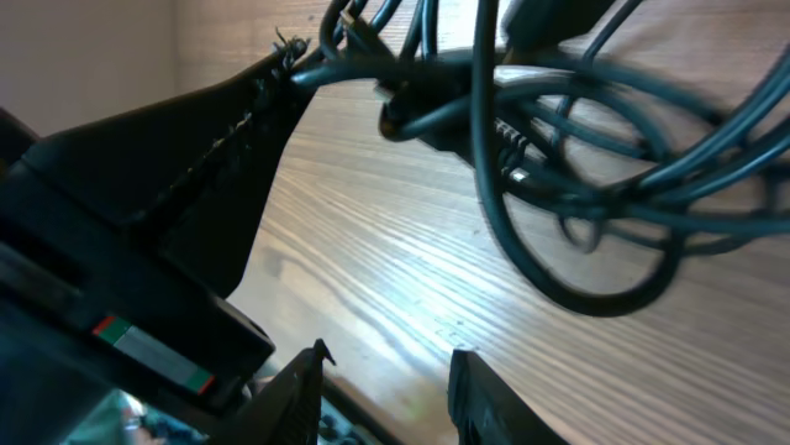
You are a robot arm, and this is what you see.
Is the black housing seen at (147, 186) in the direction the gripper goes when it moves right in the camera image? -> No.
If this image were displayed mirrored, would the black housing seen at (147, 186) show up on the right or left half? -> Right.
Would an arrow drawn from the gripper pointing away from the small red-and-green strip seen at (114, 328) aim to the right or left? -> Right.
